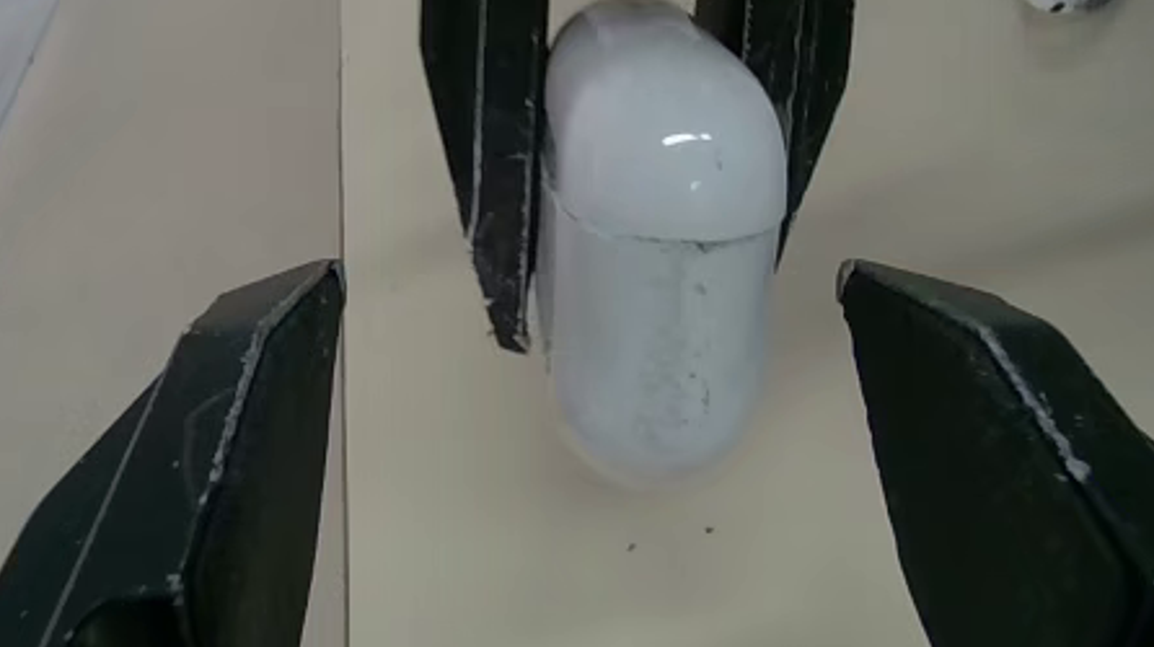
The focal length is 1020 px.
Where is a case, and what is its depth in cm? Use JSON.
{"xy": [650, 260], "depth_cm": 9.9}
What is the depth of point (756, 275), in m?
0.102
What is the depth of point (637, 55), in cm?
10.7
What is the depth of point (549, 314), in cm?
11.2
